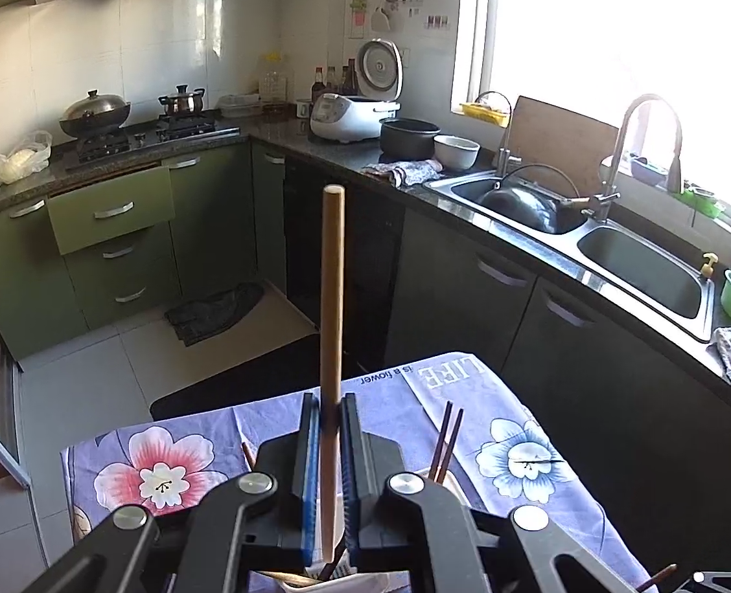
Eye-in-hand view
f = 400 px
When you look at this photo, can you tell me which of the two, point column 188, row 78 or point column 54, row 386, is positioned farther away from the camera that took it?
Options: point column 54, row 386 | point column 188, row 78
point column 188, row 78
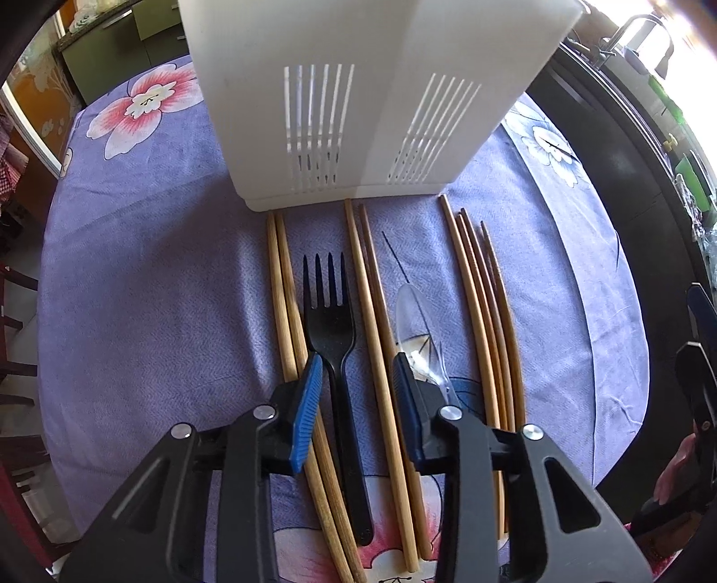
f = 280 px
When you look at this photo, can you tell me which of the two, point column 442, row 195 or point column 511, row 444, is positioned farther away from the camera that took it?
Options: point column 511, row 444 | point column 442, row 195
point column 442, row 195
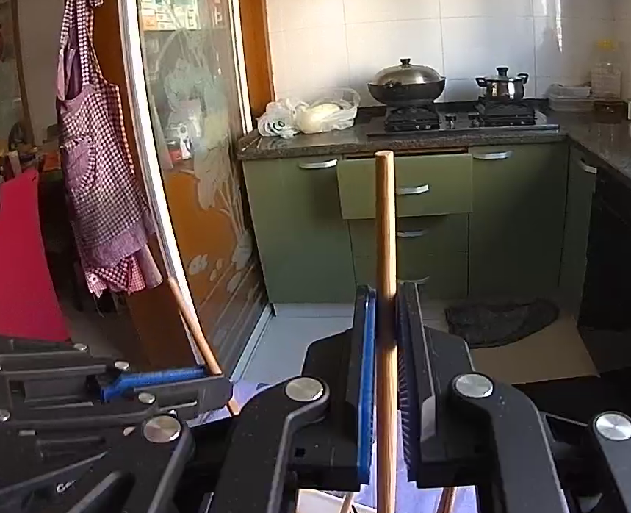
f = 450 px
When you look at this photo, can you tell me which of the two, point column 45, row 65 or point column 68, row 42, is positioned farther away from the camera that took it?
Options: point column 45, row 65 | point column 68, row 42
point column 45, row 65
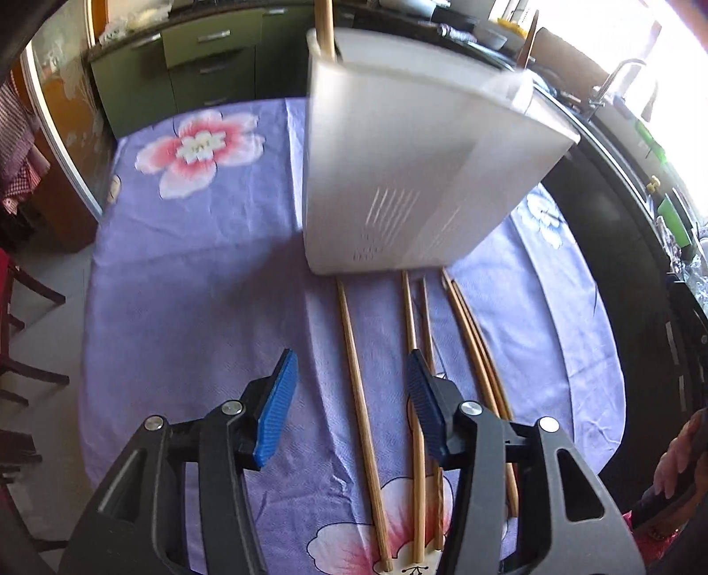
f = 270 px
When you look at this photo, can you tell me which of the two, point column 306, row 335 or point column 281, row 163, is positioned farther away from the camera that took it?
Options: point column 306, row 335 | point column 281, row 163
point column 281, row 163
